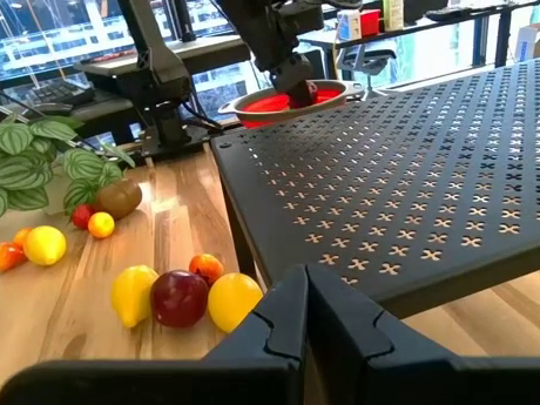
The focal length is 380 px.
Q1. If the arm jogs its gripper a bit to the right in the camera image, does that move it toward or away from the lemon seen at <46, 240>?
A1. Away from

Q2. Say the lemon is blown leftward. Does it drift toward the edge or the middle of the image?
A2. The edge

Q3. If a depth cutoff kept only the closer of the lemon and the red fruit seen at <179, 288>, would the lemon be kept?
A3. No

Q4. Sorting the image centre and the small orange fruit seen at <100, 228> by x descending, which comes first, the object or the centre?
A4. The centre

